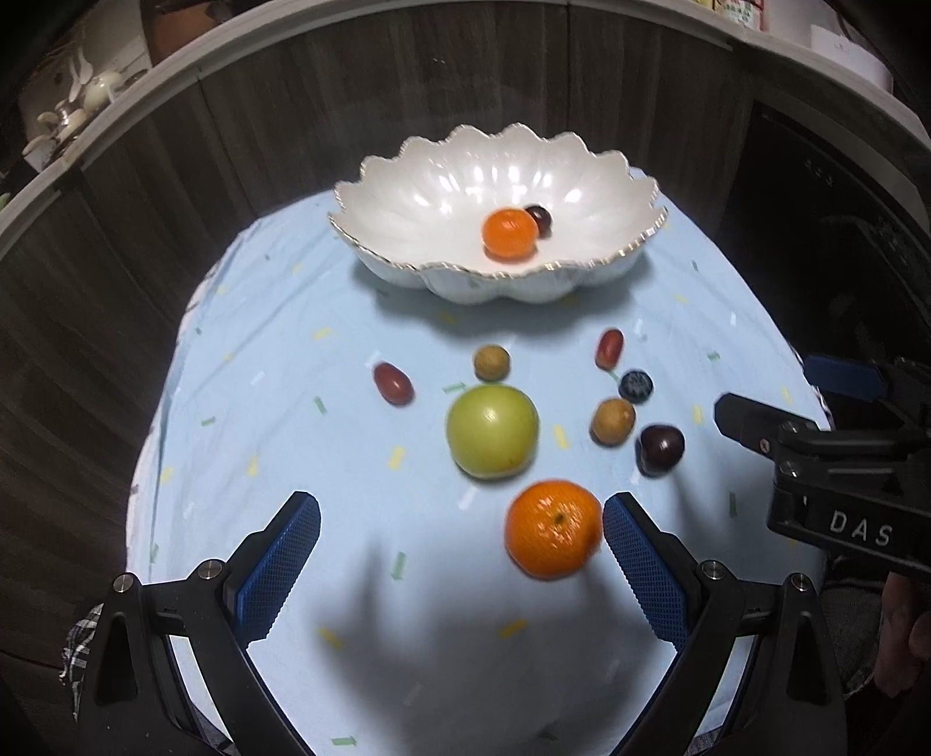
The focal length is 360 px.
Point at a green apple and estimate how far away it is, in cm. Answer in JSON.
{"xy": [493, 423], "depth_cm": 16.8}
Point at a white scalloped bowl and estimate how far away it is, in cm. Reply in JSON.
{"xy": [412, 216], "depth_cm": 33.3}
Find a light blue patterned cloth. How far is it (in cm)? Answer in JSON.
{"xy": [434, 649], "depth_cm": 14.4}
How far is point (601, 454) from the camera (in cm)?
19.4
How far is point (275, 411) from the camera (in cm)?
23.0
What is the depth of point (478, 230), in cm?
31.7
